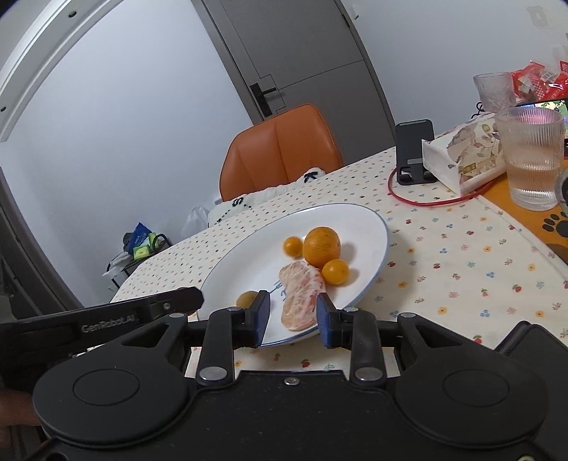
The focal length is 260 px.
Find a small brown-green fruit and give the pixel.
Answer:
(247, 299)

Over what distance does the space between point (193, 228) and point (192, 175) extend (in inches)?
16.02

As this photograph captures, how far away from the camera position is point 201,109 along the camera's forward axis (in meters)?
1.577

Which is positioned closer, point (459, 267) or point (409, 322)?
point (409, 322)

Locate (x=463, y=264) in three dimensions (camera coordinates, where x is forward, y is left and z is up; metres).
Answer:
(0.198, -0.151, -0.027)

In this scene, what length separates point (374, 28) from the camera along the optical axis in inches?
43.84

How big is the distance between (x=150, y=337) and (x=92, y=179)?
2.358 metres

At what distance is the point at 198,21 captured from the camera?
1275mm

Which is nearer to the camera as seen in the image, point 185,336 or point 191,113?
point 185,336

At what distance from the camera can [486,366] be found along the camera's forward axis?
49 millimetres

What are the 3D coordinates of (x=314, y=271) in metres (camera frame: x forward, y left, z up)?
(0.243, -0.020, -0.035)

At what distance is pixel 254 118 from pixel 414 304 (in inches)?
66.14

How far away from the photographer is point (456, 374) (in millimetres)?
49

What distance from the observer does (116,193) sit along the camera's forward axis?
1.792 m

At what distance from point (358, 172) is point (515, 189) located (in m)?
0.303

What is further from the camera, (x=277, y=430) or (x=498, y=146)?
(x=498, y=146)

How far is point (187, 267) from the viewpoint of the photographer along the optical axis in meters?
0.465

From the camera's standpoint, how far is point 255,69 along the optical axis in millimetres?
1466
